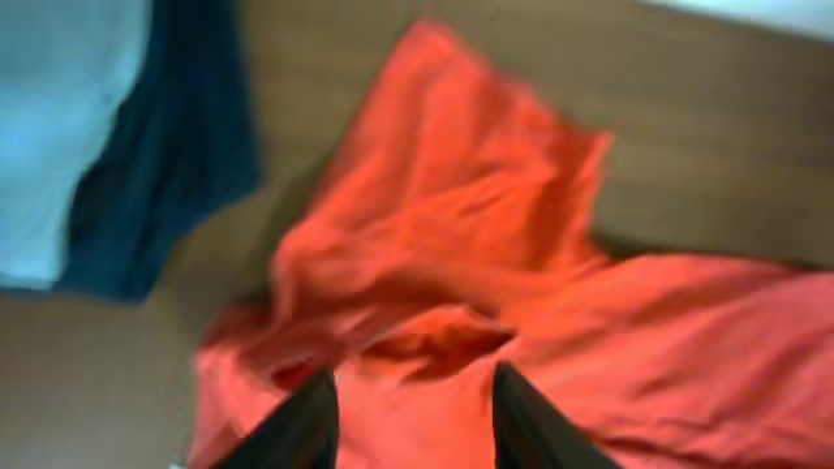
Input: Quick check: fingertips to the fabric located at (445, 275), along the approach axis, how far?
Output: About 0.188 meters, forward only.
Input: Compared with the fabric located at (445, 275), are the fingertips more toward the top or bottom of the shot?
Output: The fingertips are nearer the bottom of the shot than the fabric located at (445, 275).
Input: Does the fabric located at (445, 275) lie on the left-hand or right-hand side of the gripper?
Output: Right, that's it.
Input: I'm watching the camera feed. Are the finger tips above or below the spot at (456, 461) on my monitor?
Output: The finger tips appear above the spot at (456, 461) in the image.
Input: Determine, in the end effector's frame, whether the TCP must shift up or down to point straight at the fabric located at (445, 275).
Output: Move down.
